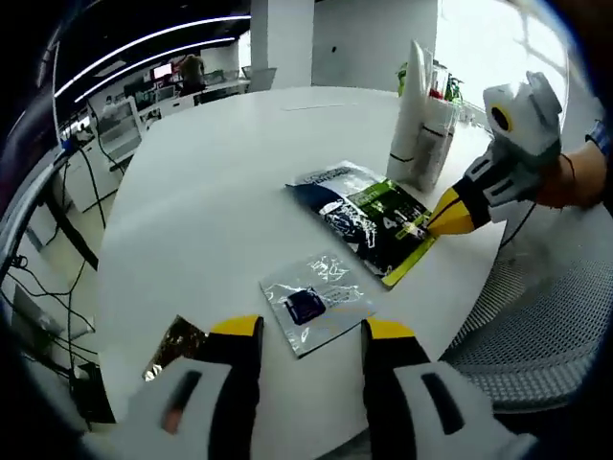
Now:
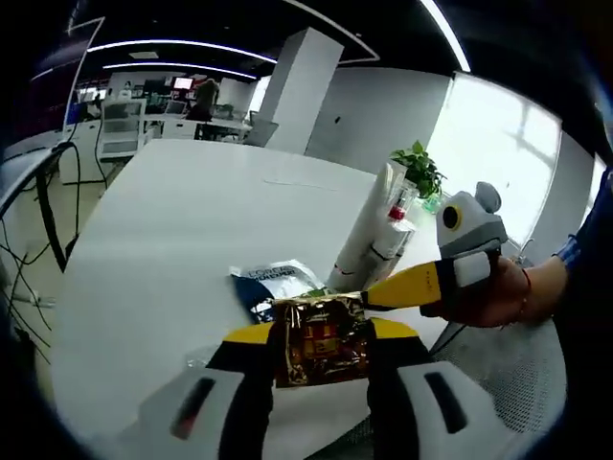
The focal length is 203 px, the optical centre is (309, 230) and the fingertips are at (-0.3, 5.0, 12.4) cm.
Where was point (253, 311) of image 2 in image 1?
[321, 213]
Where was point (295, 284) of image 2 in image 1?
[356, 180]
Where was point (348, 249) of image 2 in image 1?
[400, 135]
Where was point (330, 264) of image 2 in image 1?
[384, 157]
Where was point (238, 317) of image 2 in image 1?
[306, 223]
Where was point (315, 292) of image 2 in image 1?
[379, 185]
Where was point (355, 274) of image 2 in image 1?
[415, 159]
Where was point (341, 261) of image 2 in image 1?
[396, 148]
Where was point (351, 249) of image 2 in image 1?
[403, 134]
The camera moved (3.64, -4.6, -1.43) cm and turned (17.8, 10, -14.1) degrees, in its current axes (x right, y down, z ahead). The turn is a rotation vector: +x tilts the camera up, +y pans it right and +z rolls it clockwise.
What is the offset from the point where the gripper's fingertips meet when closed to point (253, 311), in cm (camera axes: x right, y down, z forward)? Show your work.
In image 1: (321, 213)
Lens distortion: too large to triangulate
Depth by eye ≈ 20.0 cm
Right of the camera ≈ -6.1 cm
Down from the camera ≈ 8.8 cm
From the fingertips = (right, down, depth) - fingertips = (-6.1, 8.8, 20.0) - (-0.3, 5.0, 12.4) = (-5.8, 3.8, 7.6) cm
Between the fingers? no
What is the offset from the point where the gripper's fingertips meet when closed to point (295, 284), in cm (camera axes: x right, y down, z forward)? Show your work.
In image 1: (356, 180)
Lens distortion: too large to triangulate
Depth by eye ≈ 25.9 cm
Right of the camera ≈ -1.9 cm
Down from the camera ≈ 7.0 cm
From the fingertips = (right, down, depth) - fingertips = (-1.9, 7.0, 25.9) - (-0.3, 5.0, 12.4) = (-1.6, 2.0, 13.5) cm
Between the fingers? no
